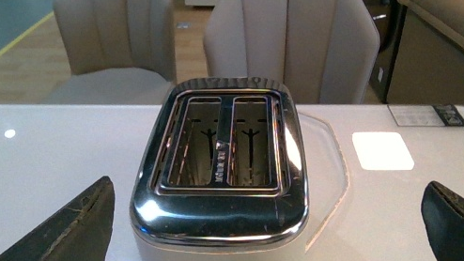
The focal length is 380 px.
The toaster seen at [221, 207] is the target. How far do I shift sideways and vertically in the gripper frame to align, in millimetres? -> left: 21 mm, down: 144 mm
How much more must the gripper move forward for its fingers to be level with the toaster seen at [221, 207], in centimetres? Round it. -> 14 cm
